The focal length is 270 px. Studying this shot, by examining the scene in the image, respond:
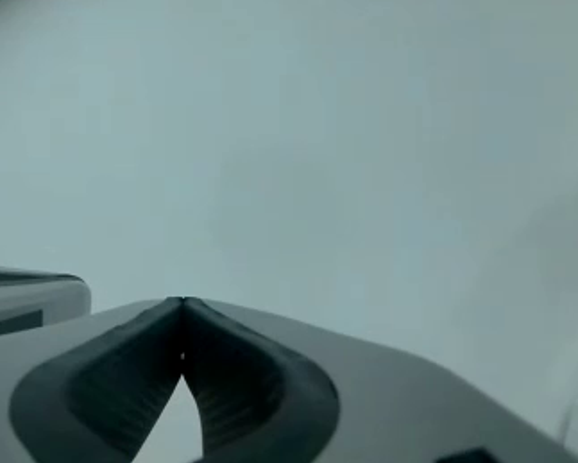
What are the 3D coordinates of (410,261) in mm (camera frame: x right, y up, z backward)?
(216, -58, -507)

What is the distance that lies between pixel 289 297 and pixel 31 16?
57.43 inches

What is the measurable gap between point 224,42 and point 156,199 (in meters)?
0.426

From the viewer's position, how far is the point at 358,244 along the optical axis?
510 mm

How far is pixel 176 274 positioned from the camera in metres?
0.508

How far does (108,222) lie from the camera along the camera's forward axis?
1.688 feet

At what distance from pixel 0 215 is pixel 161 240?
1.869 ft

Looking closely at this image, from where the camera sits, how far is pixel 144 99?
53.7 cm

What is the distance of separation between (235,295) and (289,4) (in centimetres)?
69.9

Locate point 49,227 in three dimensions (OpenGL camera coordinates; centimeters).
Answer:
(-58.6, -2.4, -50.9)

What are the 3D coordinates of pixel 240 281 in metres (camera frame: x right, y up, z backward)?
(-0.085, -0.094, -0.506)

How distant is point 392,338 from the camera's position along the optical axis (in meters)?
0.496

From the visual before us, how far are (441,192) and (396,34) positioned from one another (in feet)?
1.208

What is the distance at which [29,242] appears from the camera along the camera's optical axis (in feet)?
1.659

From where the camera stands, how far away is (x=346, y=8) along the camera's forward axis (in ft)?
1.805

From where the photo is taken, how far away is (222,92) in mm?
536

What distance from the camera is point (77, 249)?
0.509 meters

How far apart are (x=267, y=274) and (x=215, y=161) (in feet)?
0.799
